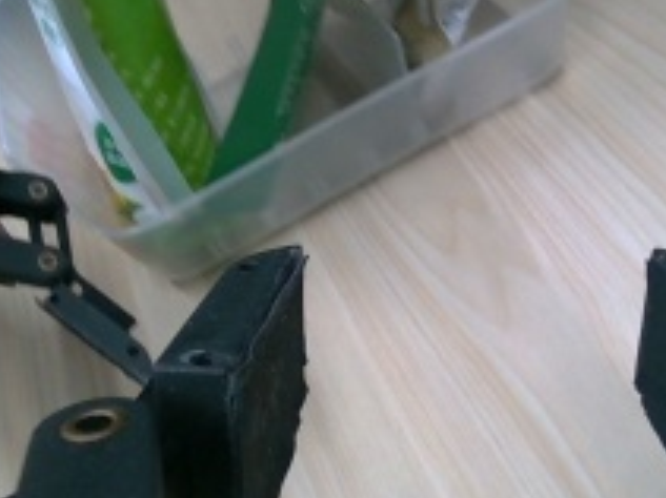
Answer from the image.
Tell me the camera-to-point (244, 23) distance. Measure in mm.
377
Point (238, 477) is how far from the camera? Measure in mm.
73
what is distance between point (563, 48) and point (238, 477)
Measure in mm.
276
